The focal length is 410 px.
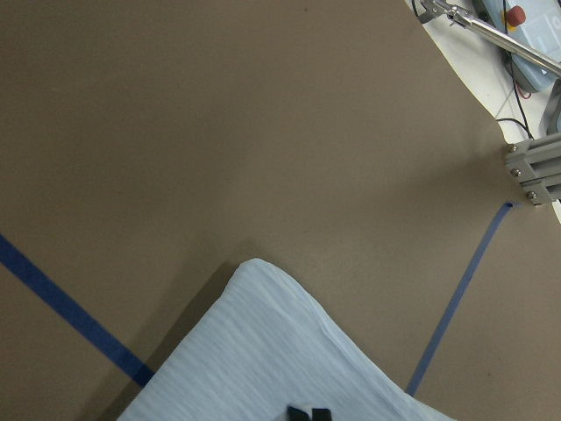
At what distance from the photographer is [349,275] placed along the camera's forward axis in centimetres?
32.0

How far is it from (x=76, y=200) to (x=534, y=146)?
16.84 inches

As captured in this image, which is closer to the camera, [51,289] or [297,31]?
[51,289]

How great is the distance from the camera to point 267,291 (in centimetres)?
28.2

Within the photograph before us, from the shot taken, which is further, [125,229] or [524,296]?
[524,296]

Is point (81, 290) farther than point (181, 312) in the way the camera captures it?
No

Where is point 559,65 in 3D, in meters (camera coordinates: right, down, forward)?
(0.446, -0.236, 0.648)

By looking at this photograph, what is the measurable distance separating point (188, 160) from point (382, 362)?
0.700 ft

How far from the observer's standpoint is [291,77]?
327 mm

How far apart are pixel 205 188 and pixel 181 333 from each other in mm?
95

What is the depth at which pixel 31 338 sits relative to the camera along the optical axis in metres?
0.215

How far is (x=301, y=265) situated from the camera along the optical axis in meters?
0.301

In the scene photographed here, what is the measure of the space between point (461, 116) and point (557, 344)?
0.267 m

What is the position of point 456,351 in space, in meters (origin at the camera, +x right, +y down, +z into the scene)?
(0.155, 0.123, 0.361)

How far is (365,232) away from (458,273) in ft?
0.368

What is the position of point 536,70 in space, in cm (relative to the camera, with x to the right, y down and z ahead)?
(40.9, -22.7, 64.8)

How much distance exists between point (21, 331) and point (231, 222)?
0.442ft

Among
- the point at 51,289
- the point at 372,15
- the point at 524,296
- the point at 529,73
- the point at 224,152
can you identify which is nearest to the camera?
the point at 51,289

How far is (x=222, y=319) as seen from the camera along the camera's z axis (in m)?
0.262

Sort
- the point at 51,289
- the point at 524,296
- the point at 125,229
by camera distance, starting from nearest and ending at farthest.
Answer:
the point at 51,289 → the point at 125,229 → the point at 524,296

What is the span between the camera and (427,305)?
13.94 inches

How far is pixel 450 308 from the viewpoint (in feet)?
1.206

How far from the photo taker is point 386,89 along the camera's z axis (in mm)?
377
